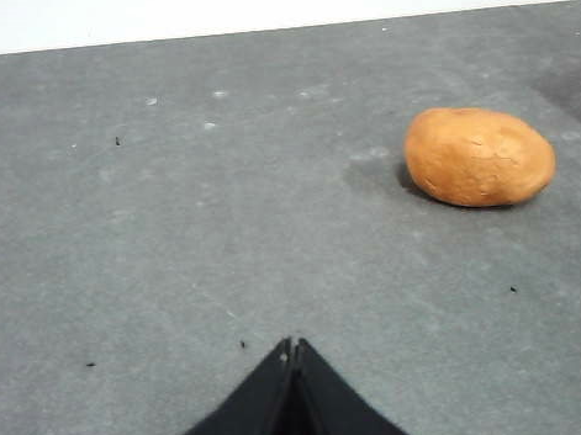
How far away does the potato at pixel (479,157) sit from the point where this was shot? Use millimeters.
I'd estimate 338 mm.
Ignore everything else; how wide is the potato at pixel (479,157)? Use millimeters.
My estimate is 63 mm.
